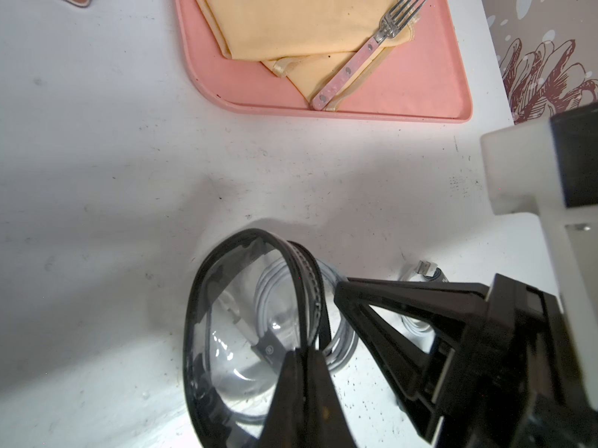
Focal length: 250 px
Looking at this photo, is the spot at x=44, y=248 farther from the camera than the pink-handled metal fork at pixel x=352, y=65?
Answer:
no
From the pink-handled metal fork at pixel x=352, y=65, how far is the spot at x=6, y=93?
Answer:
The estimated distance from the spot at x=6, y=93 to the pink-handled metal fork at pixel x=352, y=65 is 244 mm.
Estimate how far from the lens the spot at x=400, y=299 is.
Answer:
The camera is separated from the spot at x=400, y=299 by 130 mm.
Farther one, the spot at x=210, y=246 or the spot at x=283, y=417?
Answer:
From the camera's viewpoint, the farther of the spot at x=210, y=246 and the spot at x=283, y=417 is the spot at x=210, y=246.
